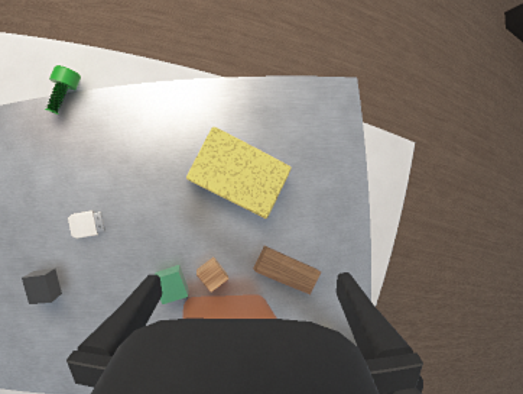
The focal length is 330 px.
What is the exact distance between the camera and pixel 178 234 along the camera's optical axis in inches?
15.20

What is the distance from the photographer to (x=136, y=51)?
105.1 cm

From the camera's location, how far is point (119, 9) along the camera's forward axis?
3.366 ft

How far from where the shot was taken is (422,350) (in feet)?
4.447

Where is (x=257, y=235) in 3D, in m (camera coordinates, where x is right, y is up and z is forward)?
(-0.004, -0.047, 0.405)

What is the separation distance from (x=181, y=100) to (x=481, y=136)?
156.2 cm

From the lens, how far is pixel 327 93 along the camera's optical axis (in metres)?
0.416

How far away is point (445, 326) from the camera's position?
4.519 ft

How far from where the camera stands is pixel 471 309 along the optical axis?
55.56 inches

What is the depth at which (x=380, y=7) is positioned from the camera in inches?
48.74

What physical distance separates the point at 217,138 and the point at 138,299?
0.266m

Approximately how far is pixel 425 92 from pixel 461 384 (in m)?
1.589

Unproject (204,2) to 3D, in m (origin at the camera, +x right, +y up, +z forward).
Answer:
(-0.211, 0.733, 1.090)
